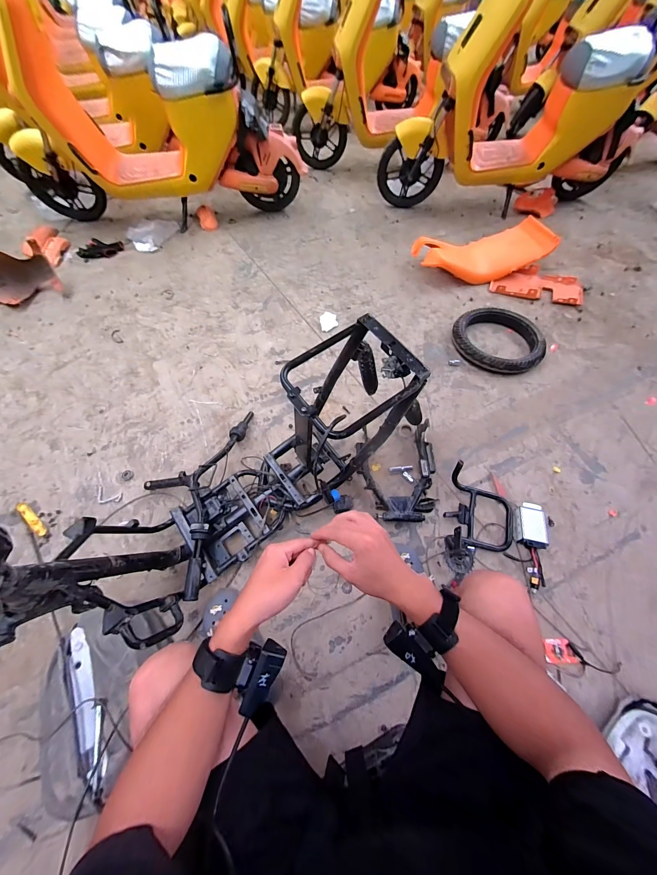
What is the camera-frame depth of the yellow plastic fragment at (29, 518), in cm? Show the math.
Edges: (19, 503), (45, 537)
Physical size across the view ≈ 12.8 cm
Size in pixels = √((45 - 19)² + (537 - 503)²) = 43 px
Focal length ≈ 310 px
Distance = focal length · physical size / size in pixels = 310 · 12.8 / 43 = 92.3 cm
